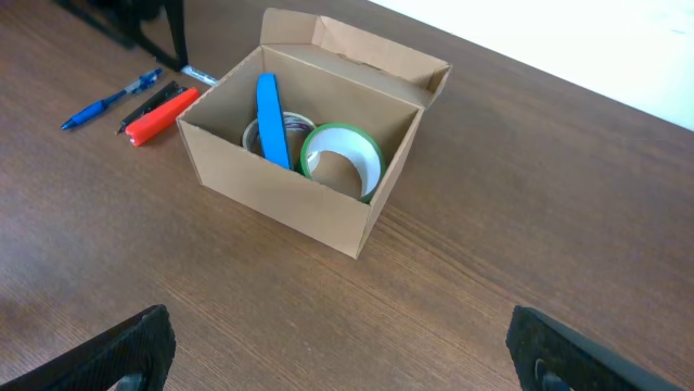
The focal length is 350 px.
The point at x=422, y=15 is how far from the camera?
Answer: 628 millimetres.
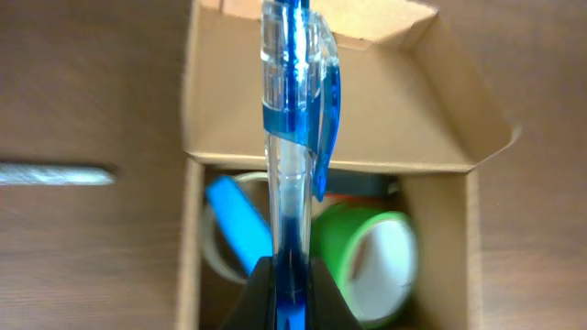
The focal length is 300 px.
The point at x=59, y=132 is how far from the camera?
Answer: 223 millimetres.
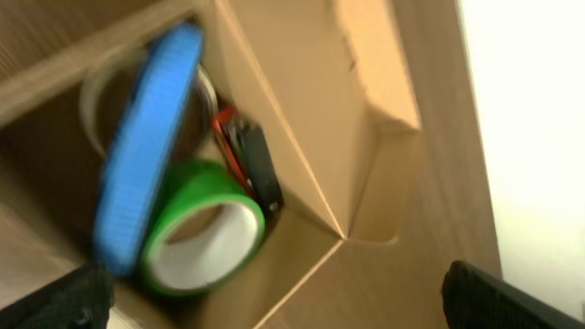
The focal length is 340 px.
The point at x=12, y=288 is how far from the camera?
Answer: 228 millimetres.
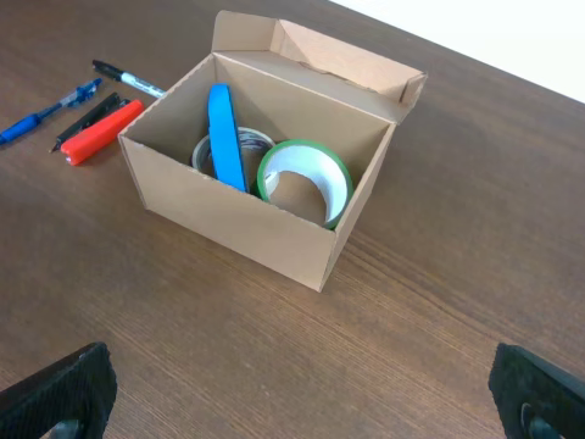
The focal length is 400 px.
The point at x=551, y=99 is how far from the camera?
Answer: 552 millimetres.
